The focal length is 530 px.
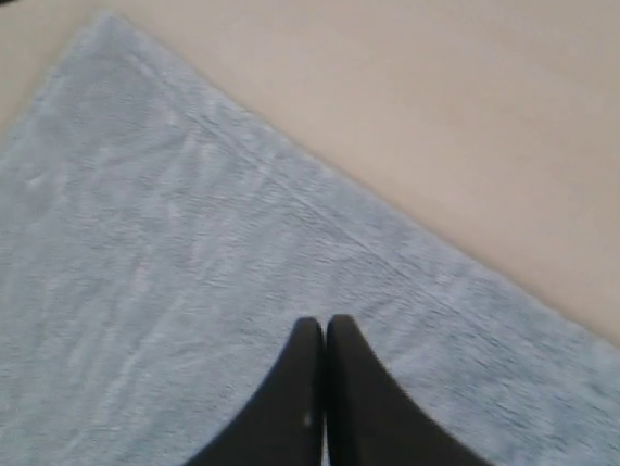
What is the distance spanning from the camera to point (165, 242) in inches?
12.91

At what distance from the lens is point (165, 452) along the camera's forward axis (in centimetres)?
28.6

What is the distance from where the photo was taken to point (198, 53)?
0.371 m

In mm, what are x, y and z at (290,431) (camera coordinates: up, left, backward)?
(-27, 3, -75)

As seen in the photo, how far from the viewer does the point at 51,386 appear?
319 millimetres

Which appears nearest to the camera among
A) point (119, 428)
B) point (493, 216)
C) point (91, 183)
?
point (493, 216)

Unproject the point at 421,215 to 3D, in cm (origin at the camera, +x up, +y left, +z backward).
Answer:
(0.9, -5.6, -26.8)

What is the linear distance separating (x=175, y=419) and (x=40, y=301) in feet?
0.395

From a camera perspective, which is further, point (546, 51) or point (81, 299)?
point (81, 299)

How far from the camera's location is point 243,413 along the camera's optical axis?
3.17 inches

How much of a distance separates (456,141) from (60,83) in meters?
0.291

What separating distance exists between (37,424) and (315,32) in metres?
0.284

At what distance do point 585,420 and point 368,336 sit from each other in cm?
9.6

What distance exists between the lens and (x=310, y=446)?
0.237ft

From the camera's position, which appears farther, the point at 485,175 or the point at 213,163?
the point at 213,163

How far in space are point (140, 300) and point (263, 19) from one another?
0.654 ft

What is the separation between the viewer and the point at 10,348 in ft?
1.093

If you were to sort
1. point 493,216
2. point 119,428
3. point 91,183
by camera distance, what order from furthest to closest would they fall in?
point 91,183 → point 119,428 → point 493,216

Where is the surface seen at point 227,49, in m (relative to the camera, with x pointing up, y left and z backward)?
(0.125, 0.056, -0.362)

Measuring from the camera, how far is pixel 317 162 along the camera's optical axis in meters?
0.303

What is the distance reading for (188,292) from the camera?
0.311 meters

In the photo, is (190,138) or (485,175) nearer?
(485,175)

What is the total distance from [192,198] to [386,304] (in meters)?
0.142
